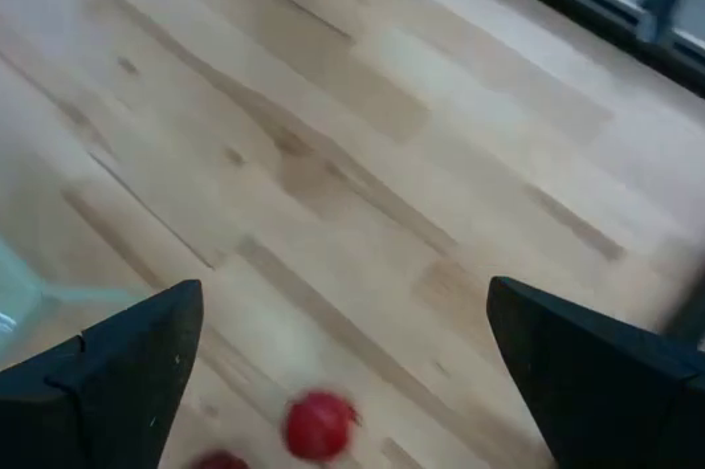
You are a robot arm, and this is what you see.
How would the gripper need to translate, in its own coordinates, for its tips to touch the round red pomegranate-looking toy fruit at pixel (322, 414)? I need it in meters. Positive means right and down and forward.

(-0.006, 0.159, 0.126)

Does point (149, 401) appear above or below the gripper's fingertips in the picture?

below

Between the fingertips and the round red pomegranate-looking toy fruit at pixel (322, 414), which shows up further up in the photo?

the fingertips

